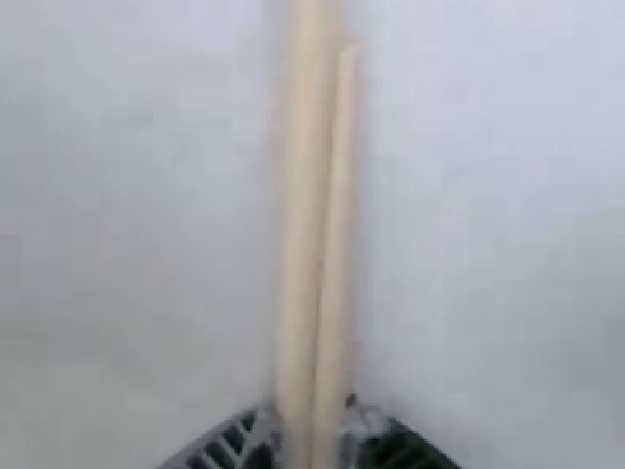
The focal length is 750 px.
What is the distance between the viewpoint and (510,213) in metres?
0.130

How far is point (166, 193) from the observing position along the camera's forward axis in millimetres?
124

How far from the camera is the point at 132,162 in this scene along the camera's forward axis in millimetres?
121

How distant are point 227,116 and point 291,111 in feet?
0.034

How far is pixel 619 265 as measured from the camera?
134 mm

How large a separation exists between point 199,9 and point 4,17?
2.7 cm

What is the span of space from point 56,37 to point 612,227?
9.6 cm

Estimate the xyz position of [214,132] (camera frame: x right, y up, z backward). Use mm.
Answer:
(-16, 16, -121)

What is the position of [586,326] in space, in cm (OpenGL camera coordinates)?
(5.1, -1.7, -13.7)

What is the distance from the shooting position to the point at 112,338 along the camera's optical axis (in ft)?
0.436

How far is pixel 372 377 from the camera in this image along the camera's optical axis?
13.7 centimetres

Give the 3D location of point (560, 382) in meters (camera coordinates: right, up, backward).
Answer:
(0.047, -0.028, -0.140)

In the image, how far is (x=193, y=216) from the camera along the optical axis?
127 mm

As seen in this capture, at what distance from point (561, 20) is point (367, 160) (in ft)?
0.120

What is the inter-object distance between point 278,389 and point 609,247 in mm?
64

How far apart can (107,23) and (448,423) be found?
92mm

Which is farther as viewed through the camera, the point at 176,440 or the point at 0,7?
the point at 176,440

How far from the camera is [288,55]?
11.8cm

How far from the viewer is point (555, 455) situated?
0.463ft

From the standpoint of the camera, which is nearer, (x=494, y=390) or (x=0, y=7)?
(x=0, y=7)
